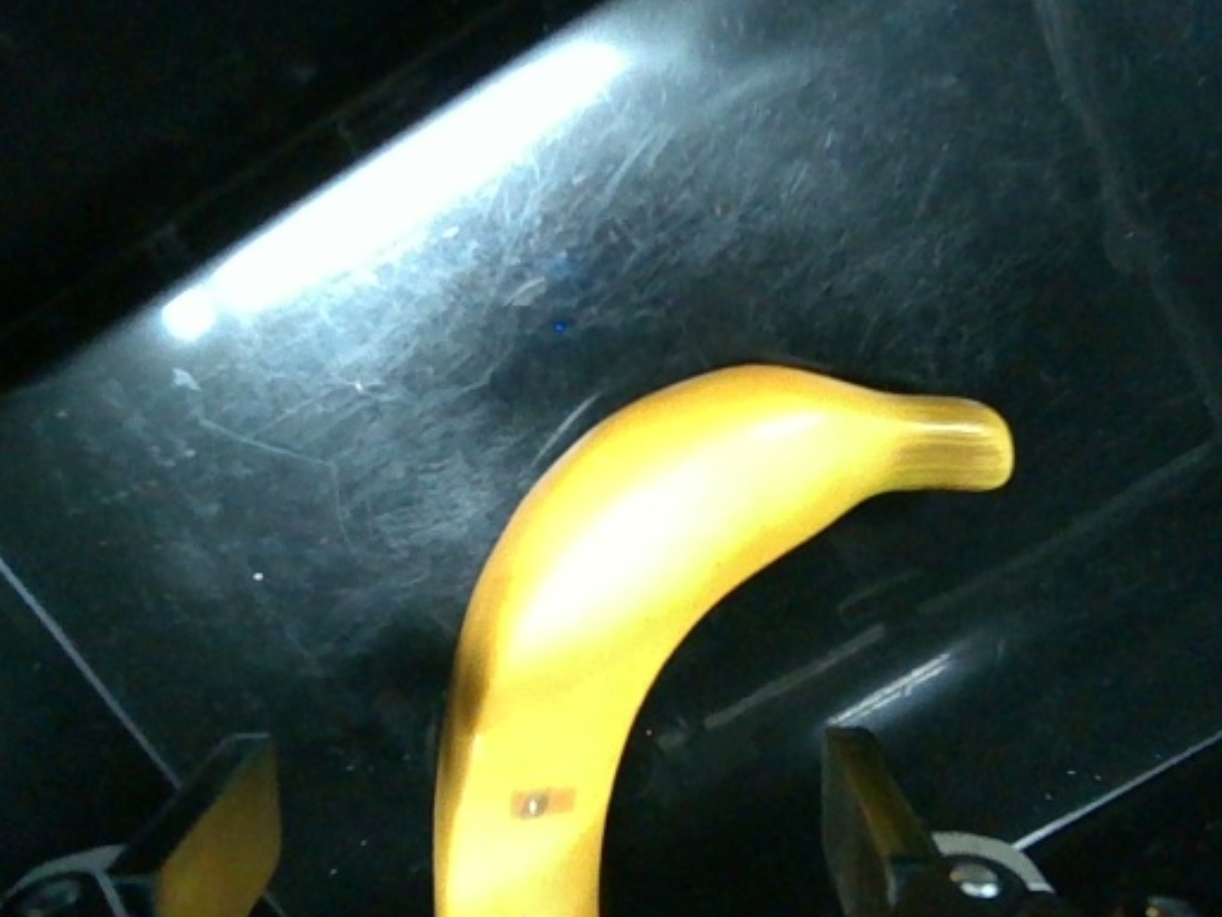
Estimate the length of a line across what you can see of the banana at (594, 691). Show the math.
Actual size ≈ 12.1 cm
Edge pixels: (434, 882), (852, 385)
Size in the image = √((852 − 434)² + (882 − 385)²) = 649 px
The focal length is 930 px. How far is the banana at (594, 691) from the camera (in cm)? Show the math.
Distance from the camera = focal length × actual size / size in the image = 930 × 12.1 / 649 = 17.3 cm
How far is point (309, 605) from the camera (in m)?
0.199
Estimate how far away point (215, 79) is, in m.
0.144
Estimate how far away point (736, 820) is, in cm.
21.2
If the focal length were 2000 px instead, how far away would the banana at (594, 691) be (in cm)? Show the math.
Distance from the camera = focal length × actual size / size in the image = 2000 × 12.1 / 649 = 37.3 cm
